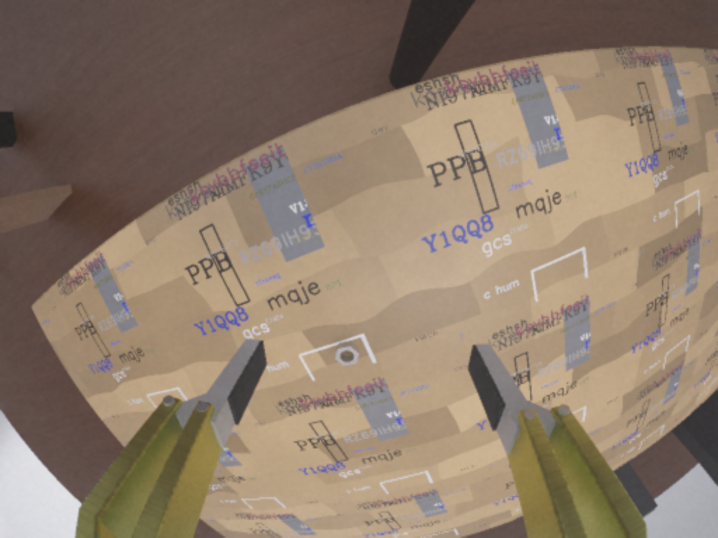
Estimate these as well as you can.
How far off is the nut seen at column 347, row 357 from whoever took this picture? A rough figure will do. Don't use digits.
nine inches
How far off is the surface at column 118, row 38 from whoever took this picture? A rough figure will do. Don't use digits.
twenty-nine inches
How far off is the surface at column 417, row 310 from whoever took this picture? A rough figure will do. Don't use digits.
nine inches
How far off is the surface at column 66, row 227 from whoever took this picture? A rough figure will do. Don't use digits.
thirty-eight inches
